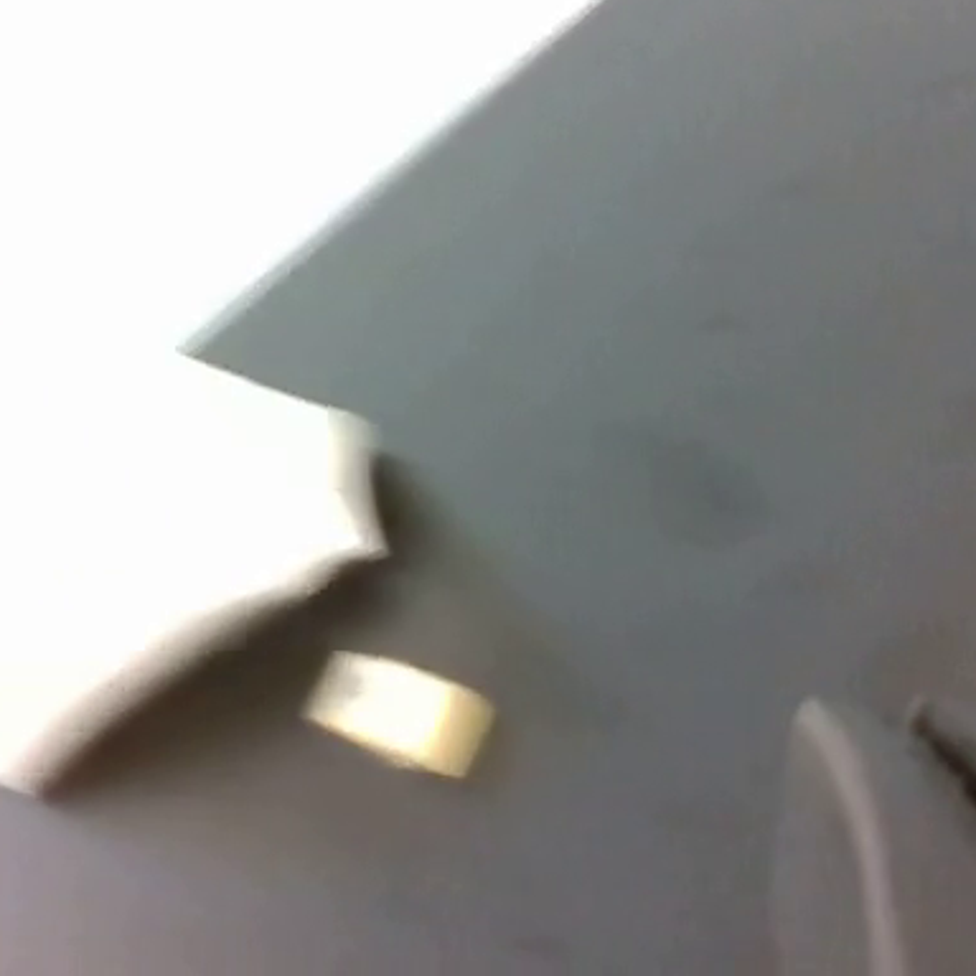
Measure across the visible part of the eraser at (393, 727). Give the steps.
Real span ≈ 2.6 cm
Opposite edges: (381, 759), (417, 670)
Span in the image = sqrt((417 - 381)^2 + (759 - 670)^2) = 96 px
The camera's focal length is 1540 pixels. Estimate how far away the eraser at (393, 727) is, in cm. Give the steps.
Distance = focal length * real span / span in the image = 1540 * 2.6 / 96 = 41.7 cm
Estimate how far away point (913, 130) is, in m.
0.399
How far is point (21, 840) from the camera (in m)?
0.539
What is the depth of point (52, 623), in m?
0.527
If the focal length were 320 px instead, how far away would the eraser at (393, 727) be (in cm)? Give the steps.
Distance = focal length * real span / span in the image = 320 * 2.6 / 96 = 8.7 cm
